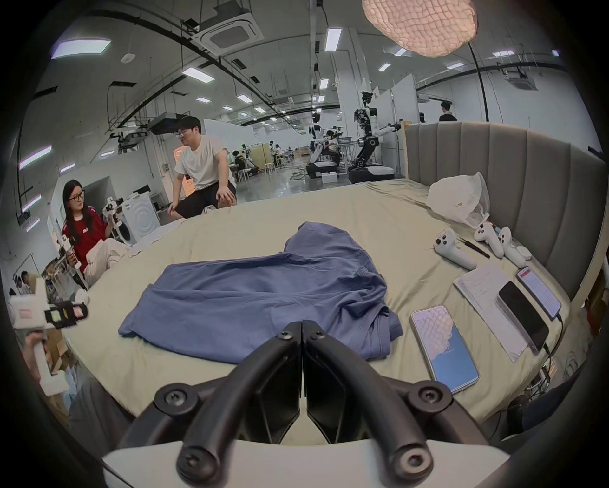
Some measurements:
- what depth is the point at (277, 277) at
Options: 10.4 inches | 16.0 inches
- 16.0 inches
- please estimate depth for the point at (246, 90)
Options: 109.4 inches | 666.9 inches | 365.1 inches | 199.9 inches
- 199.9 inches
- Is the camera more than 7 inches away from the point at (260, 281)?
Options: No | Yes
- Yes
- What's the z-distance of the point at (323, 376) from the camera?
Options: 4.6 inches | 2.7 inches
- 2.7 inches
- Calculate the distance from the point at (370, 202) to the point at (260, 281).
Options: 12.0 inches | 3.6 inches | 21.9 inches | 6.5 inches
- 21.9 inches
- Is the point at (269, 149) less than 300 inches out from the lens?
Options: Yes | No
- Yes
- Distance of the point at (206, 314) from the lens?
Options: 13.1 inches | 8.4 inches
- 13.1 inches
